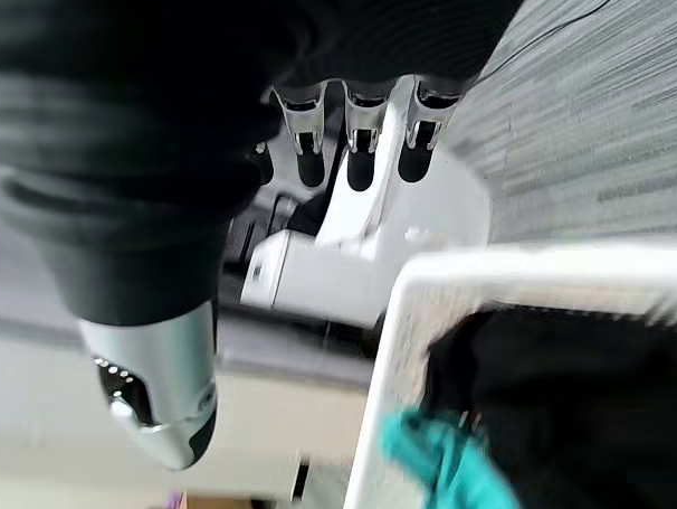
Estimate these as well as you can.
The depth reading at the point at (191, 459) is 8.5 cm.
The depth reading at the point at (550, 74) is 99.4 cm.
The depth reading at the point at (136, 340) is 5.9 cm.
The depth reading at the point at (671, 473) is 20.9 cm.
